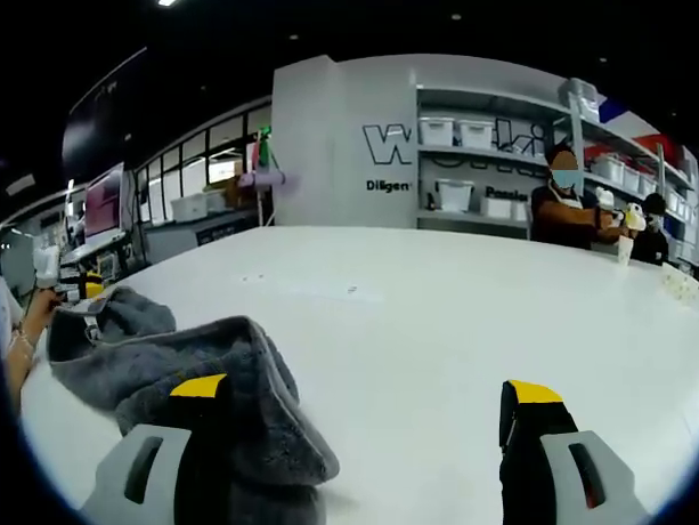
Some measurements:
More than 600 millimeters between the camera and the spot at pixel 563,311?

Nope.

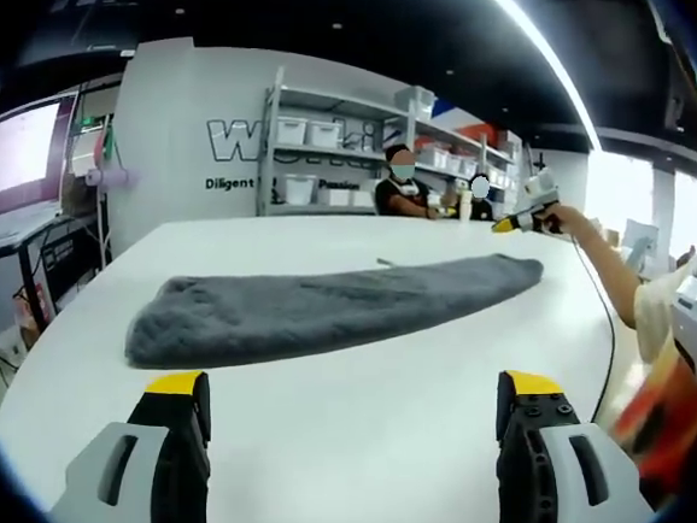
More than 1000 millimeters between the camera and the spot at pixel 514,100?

Yep.

